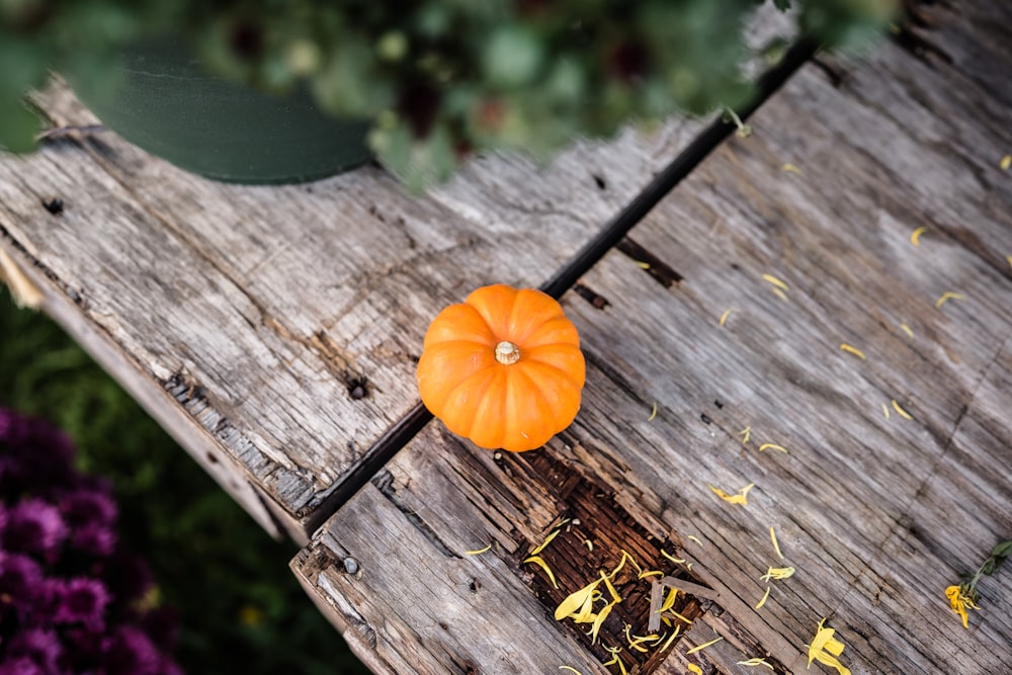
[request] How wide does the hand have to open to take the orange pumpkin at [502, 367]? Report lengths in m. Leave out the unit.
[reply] 0.079
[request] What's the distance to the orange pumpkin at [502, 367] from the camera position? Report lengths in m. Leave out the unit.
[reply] 0.494
